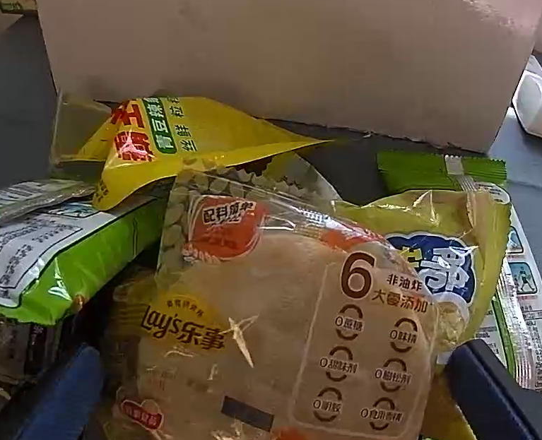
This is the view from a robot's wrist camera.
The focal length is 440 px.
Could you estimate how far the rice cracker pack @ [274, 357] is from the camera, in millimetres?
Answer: approximately 95 mm
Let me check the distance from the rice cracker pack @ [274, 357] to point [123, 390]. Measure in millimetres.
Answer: approximately 44 mm
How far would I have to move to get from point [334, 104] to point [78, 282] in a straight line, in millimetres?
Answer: approximately 185 mm
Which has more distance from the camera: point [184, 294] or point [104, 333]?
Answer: point [104, 333]
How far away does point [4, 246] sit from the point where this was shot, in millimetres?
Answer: approximately 89 mm
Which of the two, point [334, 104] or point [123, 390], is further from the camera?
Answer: point [334, 104]
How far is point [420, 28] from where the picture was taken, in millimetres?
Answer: approximately 196 mm
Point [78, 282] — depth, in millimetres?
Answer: approximately 96 mm
